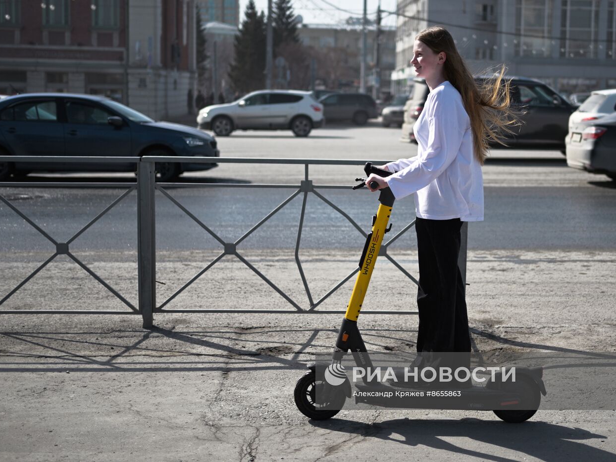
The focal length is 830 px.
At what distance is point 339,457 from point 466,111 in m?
1.59

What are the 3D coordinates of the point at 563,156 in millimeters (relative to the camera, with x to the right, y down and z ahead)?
(6034, -1756, 19603)

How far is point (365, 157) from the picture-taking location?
19.0 m

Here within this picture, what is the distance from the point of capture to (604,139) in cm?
1349

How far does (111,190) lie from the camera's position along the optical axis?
586 cm

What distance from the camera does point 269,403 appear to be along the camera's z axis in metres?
4.01

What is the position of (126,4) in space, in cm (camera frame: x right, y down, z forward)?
(-977, -1217, 4471)

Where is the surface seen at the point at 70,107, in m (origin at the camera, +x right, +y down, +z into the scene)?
(-4.00, -2.08, 14.05)

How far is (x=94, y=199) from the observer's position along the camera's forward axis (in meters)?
6.77

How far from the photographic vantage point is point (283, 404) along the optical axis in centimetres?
401

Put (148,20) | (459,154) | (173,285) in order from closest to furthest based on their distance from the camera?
(459,154), (173,285), (148,20)

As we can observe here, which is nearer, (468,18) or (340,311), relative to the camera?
(340,311)

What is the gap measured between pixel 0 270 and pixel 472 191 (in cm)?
357

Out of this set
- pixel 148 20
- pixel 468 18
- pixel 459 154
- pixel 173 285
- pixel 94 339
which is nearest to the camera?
pixel 459 154

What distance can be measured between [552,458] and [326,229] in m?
6.13

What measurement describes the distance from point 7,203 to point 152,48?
4126 centimetres

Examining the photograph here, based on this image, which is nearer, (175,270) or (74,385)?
(74,385)

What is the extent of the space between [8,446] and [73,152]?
11008mm

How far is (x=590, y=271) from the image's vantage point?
7.21 m

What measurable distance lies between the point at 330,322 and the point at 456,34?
66274 mm

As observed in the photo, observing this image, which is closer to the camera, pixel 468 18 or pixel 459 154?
pixel 459 154

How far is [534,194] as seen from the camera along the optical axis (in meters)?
12.9

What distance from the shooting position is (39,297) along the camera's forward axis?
610 centimetres
